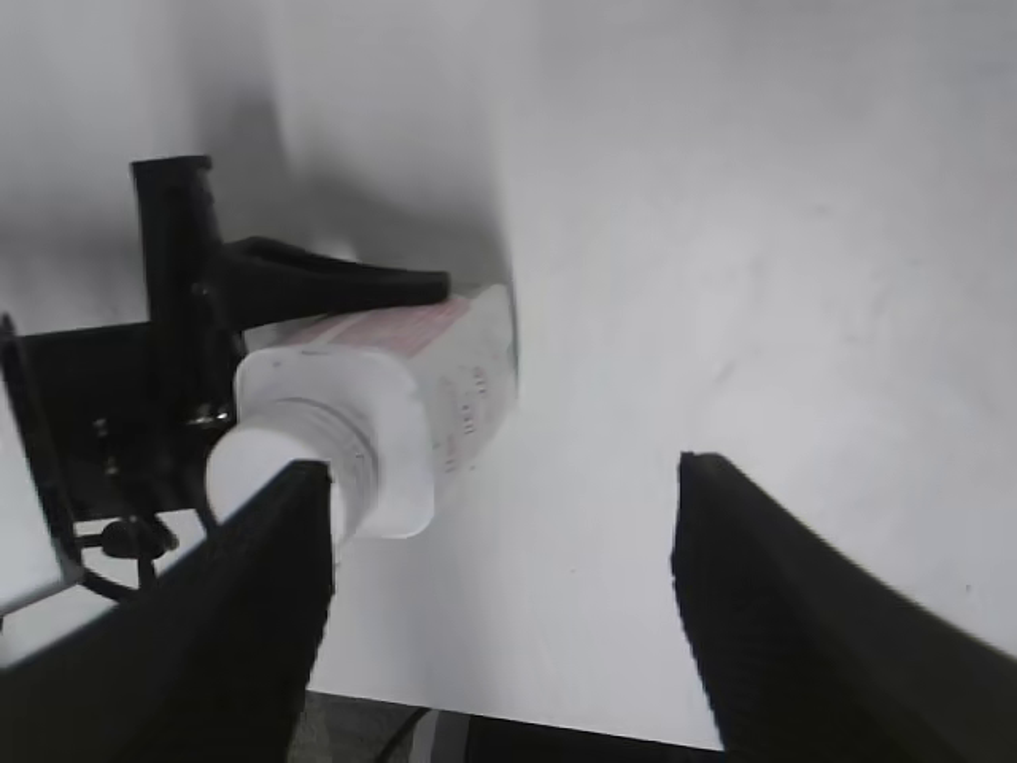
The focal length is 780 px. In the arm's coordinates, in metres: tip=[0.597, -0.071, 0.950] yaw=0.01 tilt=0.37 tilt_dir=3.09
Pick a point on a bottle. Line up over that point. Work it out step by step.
Bottle: pixel (393, 396)
Going straight down, the gripper lands at: (668, 249)
Gap right in the picture ~ -0.054 m
Gap up in the picture ~ -0.018 m
Picture right, in the arm's axes = (cos(yaw), sin(yaw)) = (cos(0.01), sin(0.01)) = (1.000, 0.010)
Picture up, in the arm's axes = (-sin(yaw), cos(yaw)) = (-0.010, 1.000)
Move = gap right * picture right + gap up * picture up = -0.054 * (1.000, 0.010) + (-0.018) * (-0.010, 1.000) = (-0.054, -0.019) m
Goal = tip + move = (0.597, -0.071) + (-0.054, -0.019) = (0.543, -0.090) m
Distance to move = sqrt((-0.054)**2 + (-0.019)**2) = 0.057 m
Lined up already (within 0.02 m)? 0.057 >= 0.02, so no
